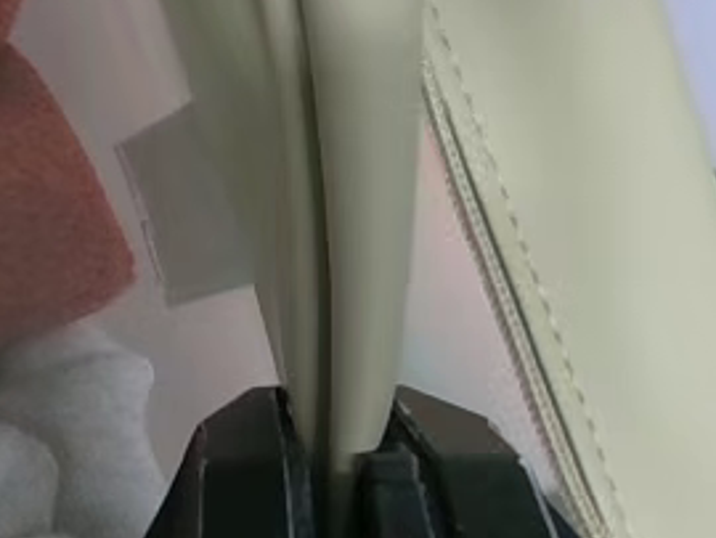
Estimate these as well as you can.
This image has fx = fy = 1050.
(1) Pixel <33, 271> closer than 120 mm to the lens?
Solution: No.
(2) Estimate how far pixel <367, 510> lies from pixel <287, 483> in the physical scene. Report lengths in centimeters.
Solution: They're about 0.6 cm apart.
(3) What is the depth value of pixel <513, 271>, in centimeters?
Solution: 11.2 cm or so.
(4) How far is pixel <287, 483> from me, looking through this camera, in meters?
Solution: It's 0.072 m away.
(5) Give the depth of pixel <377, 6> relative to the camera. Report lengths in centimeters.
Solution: Approximately 7.0 cm.
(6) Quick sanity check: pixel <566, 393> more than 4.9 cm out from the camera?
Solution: Yes.
